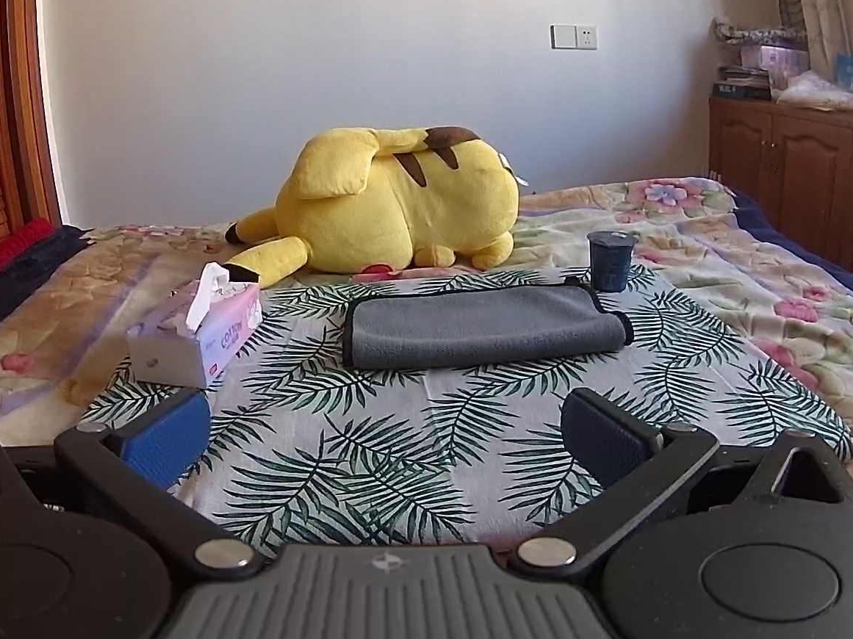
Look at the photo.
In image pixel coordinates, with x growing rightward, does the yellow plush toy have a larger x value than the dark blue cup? no
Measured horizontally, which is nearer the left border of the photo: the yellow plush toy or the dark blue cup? the yellow plush toy
